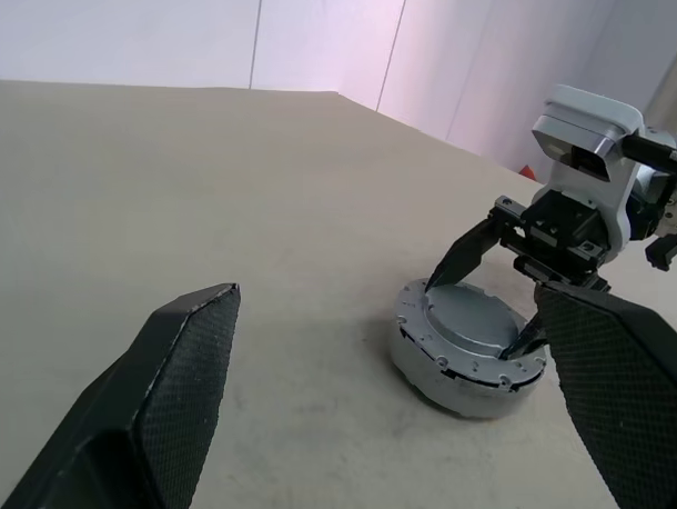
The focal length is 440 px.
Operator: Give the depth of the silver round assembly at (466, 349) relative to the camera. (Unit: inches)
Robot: Approximately 9.6 inches.
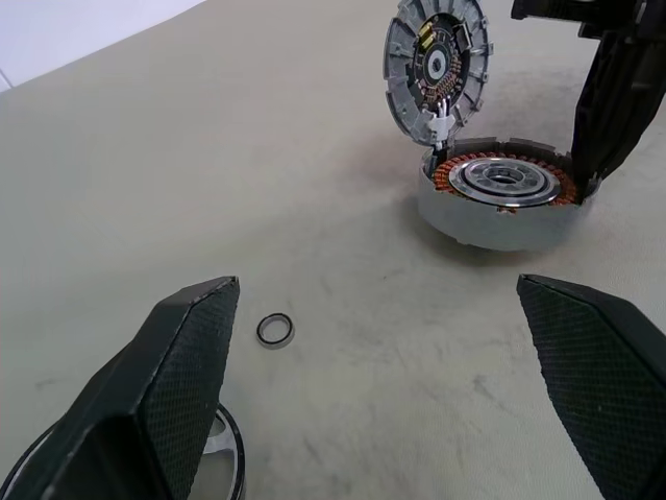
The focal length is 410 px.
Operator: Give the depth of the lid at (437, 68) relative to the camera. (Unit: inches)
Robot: Approximately 9.1 inches.
